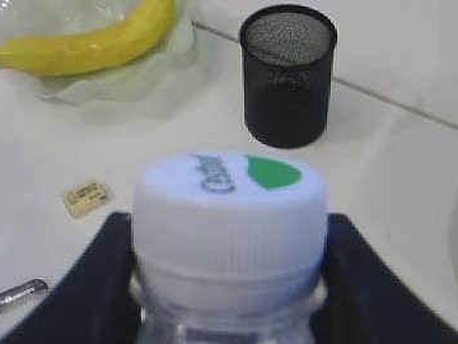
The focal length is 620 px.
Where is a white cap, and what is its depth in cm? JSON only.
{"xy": [229, 224], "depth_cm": 8.4}
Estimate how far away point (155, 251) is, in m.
0.096
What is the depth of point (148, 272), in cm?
9.5
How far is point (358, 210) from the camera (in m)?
0.525
